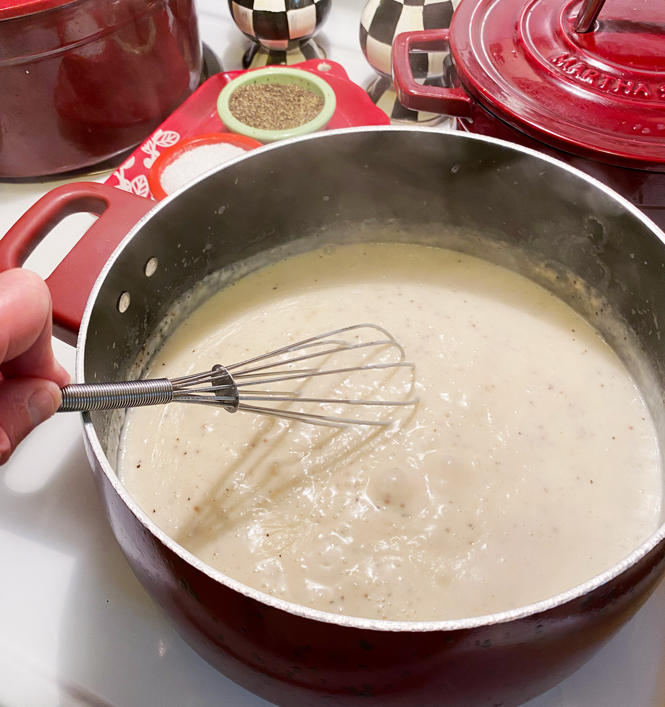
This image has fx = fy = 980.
the green bowl near 278,78 behind the coiled whisk handle near 115,395 (depth):
9.4 inches.
depth of the white cheese sauce:
17.8 inches.
the ground black pepper in bowl near 274,105 depth (from camera):
23.1 inches.
the coiled whisk handle near 115,395 to pixel 26,471 dist:
4.9 inches.
depth order pixel 314,421 vs the red bowl near 189,145 - farther:
The red bowl near 189,145.
pixel 26,471 depth from viewpoint:
18.2 inches.
